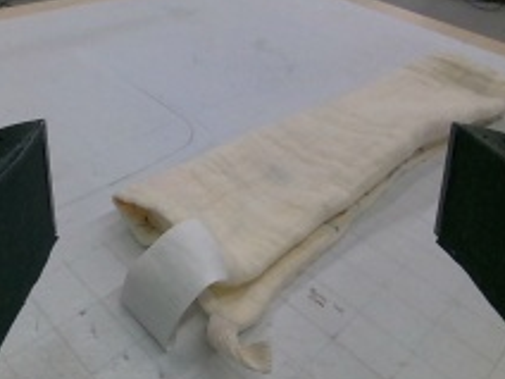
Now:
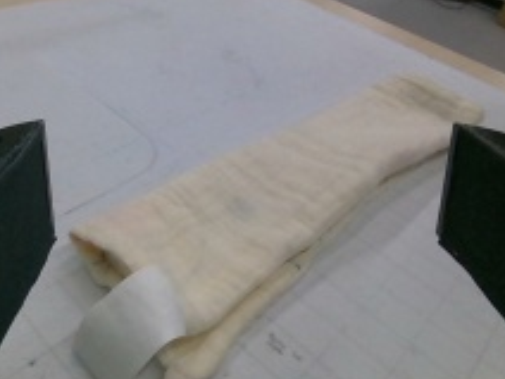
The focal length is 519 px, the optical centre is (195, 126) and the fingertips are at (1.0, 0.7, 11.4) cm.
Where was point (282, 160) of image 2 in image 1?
[317, 132]
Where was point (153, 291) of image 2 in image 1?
[195, 239]
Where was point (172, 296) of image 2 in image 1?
[213, 245]
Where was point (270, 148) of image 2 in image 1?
[304, 122]
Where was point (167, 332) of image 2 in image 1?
[210, 275]
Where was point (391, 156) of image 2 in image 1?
[426, 124]
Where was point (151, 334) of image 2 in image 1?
[194, 278]
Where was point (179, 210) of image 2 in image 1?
[217, 177]
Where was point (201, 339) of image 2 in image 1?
[243, 291]
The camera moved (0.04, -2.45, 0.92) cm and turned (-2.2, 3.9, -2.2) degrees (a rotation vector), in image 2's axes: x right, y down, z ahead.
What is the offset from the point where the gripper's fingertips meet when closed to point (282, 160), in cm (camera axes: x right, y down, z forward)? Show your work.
Same point in image 1: (317, 132)
Lens distortion: small
Without the rotation = (317, 132) rotated by (2.2, -3.9, 2.2) degrees = (280, 116)
Parallax in y = 116 − 160 = -44 px
Pixels from centre = 116 − 126 = -10 px
Depth = (focal length × move down − pixels from centre × move ahead) ÷ parallax = (519 × (-2.45) − (-10) × 0.92) ÷ (-44) = (-1271.55 − (-9.2)) ÷ (-44) = -1262.35 ÷ (-44) = 28.7 cm
Right of the camera = (x − centre x) × depth ÷ focal length = (282 − 195) × 28.7 ÷ 519 = 4.8 cm
Down from the camera = (y − centre y) × depth ÷ focal length = (160 − 126) × 28.7 ÷ 519 = 1.9 cm
Offset = (right, down, depth) − fingertips = (4.8, 1.9, 28.7) − (1.0, 0.7, 11.4) = (3.8, 1.2, 17.3) cm
Is that point where the fingertips would close? no
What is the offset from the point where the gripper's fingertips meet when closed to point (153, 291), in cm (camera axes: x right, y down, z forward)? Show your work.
Same point in image 1: (195, 239)
Lens distortion: small
Without the rotation = (195, 239) rotated by (2.2, -3.9, 2.2) degrees = (156, 218)
Parallax in y = 218 − 291 = -73 px
Pixels from centre = 218 − 126 = 92 px
Depth = (focal length × move down − pixels from centre × move ahead) ÷ parallax = (519 × (-2.45) − 92 × 0.92) ÷ (-73) = (-1271.55 − 84.64) ÷ (-73) = -1356.19 ÷ (-73) = 18.6 cm
Right of the camera = (x − centre x) × depth ÷ focal length = (153 − 195) × 18.6 ÷ 519 = -1.5 cm
Down from the camera = (y − centre y) × depth ÷ focal length = (291 − 126) × 18.6 ÷ 519 = 5.9 cm
Offset = (right, down, depth) − fingertips = (-1.5, 5.9, 18.6) − (1.0, 0.7, 11.4) = (-2.5, 5.2, 7.2) cm
Is that point where the fingertips would close? no
